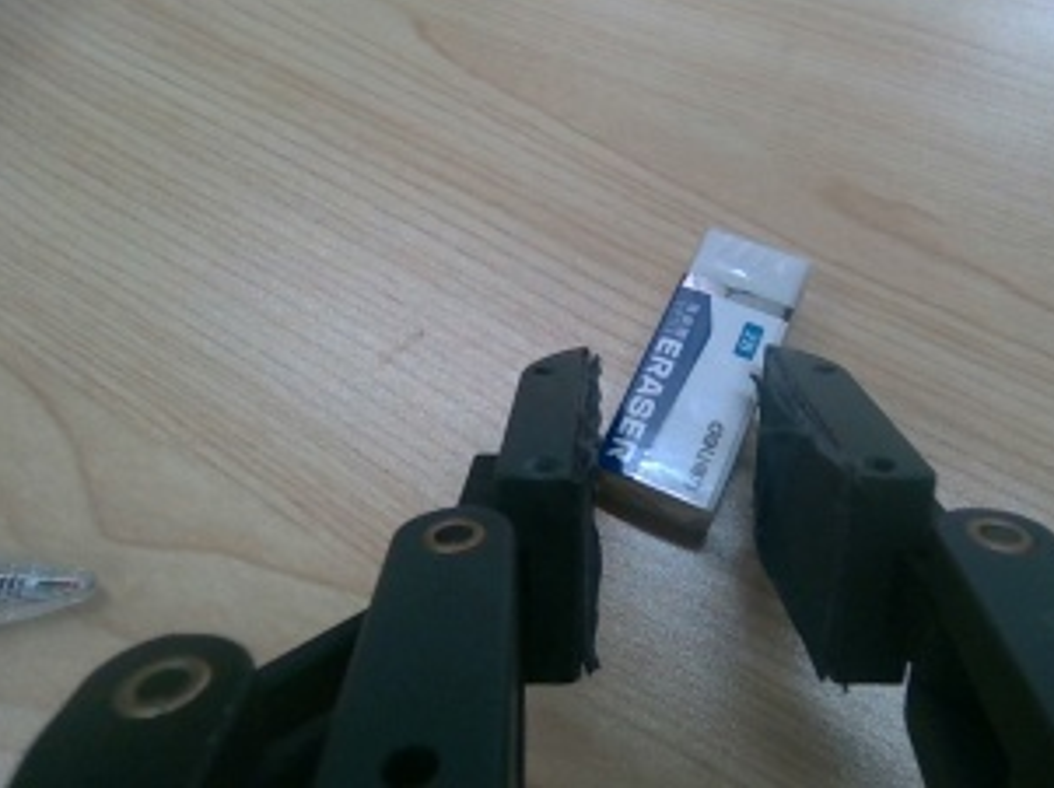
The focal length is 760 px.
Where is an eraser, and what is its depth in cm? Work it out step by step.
Location: (702, 397)
Endpoints: (646, 511), (750, 244)
Size in pixels = sqrt((750 - 646)^2 + (511 - 244)^2) = 287 px
Physical size ≈ 3.9 cm
Distance = focal length * physical size / size in pixels = 760 * 3.9 / 287 = 10.3 cm
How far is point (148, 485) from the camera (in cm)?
11.6
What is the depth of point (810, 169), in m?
0.137
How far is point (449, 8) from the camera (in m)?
0.159
